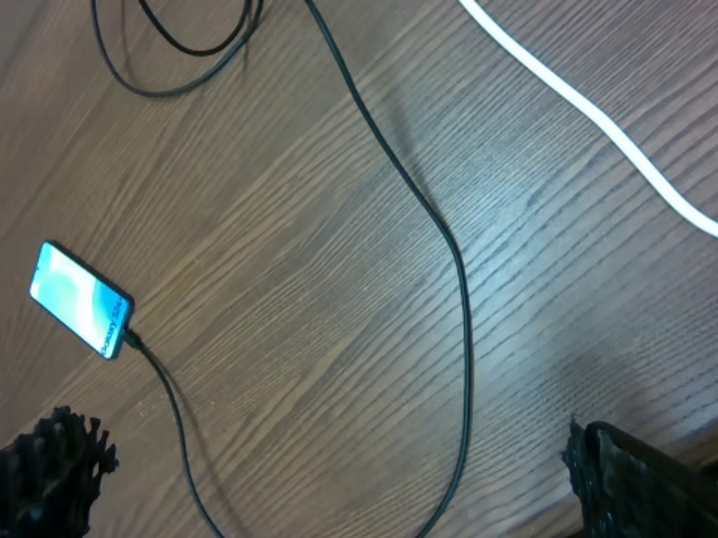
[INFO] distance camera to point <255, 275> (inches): 17.4
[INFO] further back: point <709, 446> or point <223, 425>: point <223, 425>
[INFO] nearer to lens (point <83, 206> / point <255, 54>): point <255, 54>
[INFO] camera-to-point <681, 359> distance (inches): 12.2
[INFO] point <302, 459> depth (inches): 16.7
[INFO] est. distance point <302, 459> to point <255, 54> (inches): 14.4
